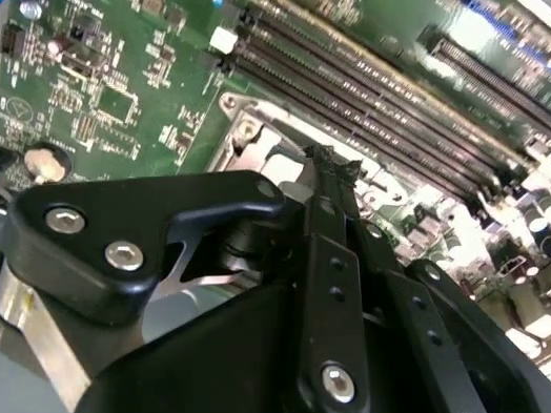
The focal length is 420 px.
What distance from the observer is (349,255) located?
9.7 cm

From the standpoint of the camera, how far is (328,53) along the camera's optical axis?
0.166 metres

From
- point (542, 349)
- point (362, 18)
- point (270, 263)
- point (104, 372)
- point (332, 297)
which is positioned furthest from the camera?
point (542, 349)

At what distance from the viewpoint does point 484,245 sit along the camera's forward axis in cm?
22.1

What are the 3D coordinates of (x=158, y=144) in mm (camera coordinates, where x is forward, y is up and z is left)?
(205, 30, 57)

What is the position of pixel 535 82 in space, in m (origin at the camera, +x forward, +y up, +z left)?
(0.168, 0.052, -0.108)

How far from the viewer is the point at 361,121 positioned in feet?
0.609

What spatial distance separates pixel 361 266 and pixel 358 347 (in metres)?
0.039

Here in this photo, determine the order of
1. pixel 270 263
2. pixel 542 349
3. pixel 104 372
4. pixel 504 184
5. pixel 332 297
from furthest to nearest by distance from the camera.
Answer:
pixel 542 349
pixel 504 184
pixel 270 263
pixel 332 297
pixel 104 372

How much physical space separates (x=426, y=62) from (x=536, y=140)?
0.211 feet

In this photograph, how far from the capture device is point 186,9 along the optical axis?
0.549ft

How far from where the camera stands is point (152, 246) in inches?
3.08

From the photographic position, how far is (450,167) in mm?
192

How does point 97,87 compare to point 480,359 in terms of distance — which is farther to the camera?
point 97,87

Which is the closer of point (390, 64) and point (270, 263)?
point (270, 263)

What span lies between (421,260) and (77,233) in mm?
92

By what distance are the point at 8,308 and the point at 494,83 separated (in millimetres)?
173

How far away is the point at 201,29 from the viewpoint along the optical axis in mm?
171

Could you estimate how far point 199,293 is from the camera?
10.13 inches

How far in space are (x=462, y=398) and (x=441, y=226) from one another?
160mm

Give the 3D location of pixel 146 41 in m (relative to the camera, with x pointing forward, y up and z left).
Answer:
(0.177, 0.069, 0.054)

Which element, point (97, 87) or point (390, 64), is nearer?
point (390, 64)

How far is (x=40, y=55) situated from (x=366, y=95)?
0.469 ft
